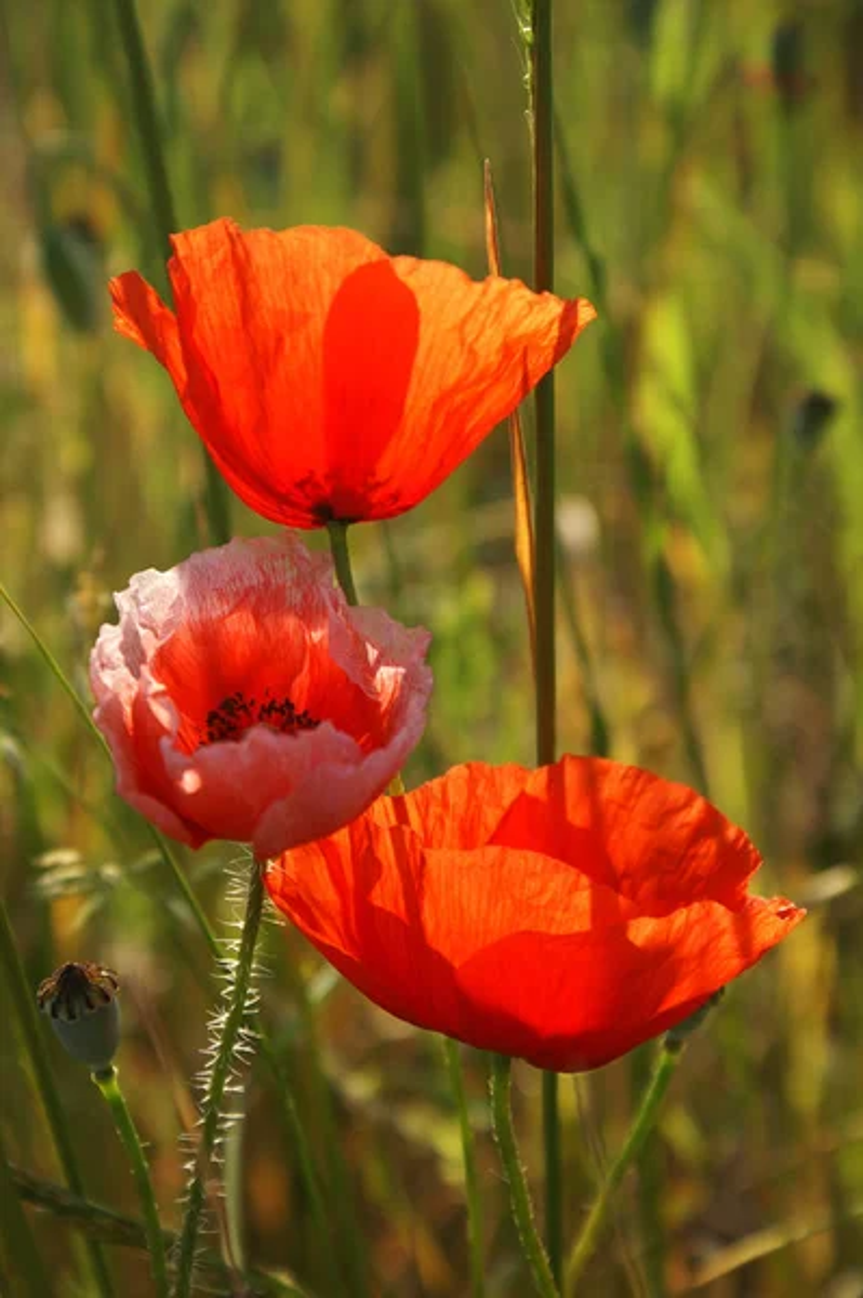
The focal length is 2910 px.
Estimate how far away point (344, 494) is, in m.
0.405
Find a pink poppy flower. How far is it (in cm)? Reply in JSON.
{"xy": [256, 697], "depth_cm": 39.3}
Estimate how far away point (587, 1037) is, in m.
0.377
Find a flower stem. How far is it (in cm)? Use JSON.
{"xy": [221, 1078], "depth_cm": 35.7}
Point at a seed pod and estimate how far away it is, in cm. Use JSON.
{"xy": [83, 1011], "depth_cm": 37.5}
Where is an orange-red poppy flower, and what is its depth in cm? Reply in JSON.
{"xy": [535, 905], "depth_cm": 36.7}
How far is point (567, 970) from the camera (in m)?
0.369
